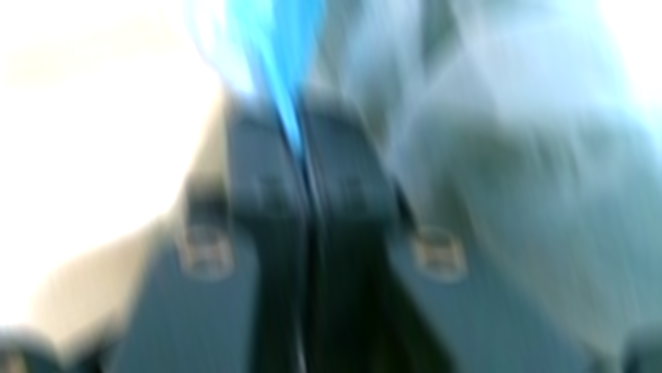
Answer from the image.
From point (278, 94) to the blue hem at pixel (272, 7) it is 16 millimetres.
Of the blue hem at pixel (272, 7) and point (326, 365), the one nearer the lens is point (326, 365).
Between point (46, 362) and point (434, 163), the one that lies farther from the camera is point (434, 163).
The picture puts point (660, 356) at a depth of 67 millimetres.
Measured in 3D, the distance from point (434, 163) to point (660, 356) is 52 millimetres.
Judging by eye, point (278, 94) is 112 millimetres from the camera.
